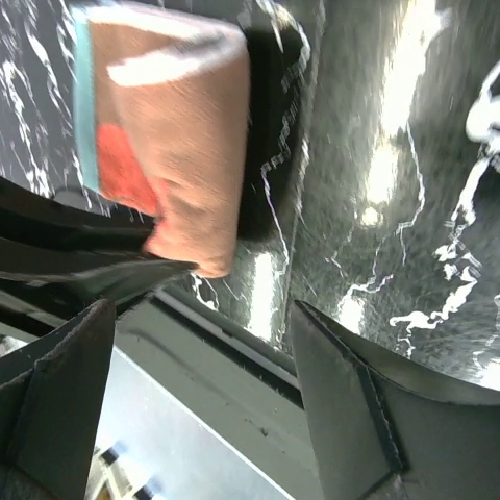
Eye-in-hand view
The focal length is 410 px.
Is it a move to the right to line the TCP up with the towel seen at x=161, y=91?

no

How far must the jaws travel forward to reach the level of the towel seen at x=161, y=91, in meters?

It's 0.082 meters.

